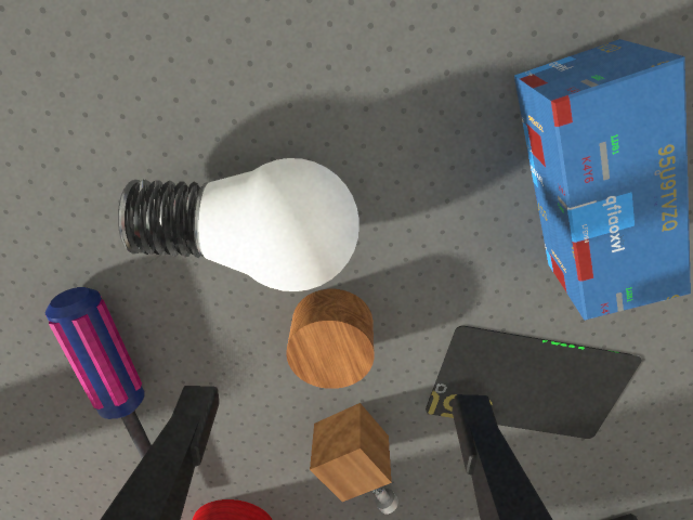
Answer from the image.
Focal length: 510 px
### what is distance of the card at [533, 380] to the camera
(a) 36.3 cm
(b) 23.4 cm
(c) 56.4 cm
b

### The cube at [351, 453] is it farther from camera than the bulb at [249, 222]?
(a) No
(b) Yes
b

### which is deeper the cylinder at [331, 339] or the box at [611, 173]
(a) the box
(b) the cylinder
b

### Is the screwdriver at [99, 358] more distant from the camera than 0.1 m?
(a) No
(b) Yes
b

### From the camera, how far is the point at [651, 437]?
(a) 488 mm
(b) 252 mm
b

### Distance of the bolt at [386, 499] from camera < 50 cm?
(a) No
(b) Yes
b

